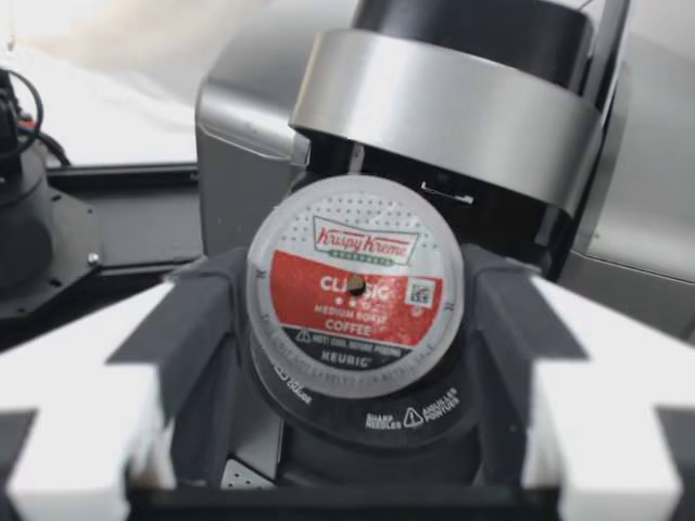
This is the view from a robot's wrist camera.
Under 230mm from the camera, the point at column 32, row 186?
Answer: no
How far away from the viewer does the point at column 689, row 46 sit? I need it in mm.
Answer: 388mm
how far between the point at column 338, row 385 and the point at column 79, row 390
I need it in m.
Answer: 0.060m
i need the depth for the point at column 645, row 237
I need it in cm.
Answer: 27.2cm
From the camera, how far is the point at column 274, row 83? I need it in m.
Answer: 0.296m
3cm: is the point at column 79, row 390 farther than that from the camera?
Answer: yes
